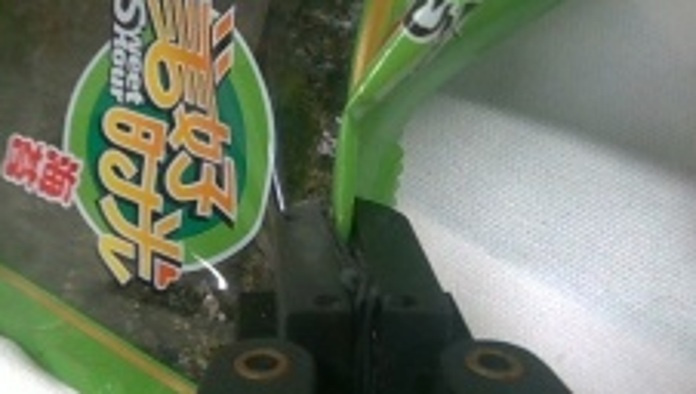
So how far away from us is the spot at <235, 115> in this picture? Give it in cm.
Approximately 9.5 cm.

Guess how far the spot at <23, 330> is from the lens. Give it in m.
The spot at <23, 330> sits about 0.115 m away.

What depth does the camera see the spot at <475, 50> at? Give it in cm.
Around 9.2 cm.

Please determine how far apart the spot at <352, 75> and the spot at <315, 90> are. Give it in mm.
It comes to 6 mm.

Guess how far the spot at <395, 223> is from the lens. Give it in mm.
Looks like 96 mm.

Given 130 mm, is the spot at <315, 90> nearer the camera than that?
yes

